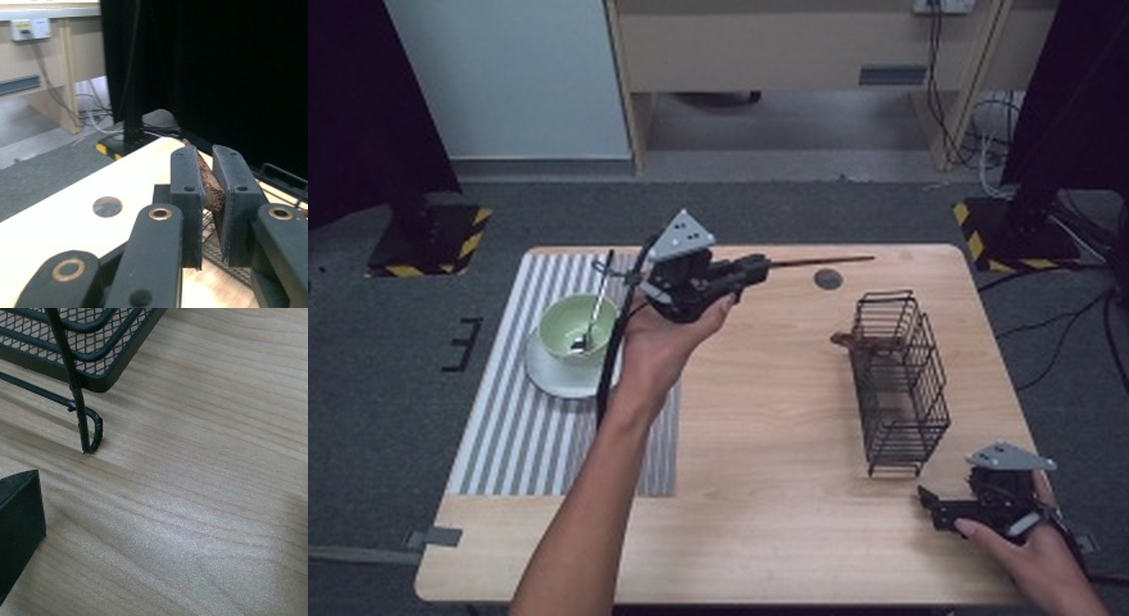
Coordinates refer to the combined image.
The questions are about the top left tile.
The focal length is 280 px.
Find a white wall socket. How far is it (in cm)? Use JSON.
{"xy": [31, 27], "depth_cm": 125.2}
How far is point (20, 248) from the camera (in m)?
0.378
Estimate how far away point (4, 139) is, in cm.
161.6
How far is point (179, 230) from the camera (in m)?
0.064
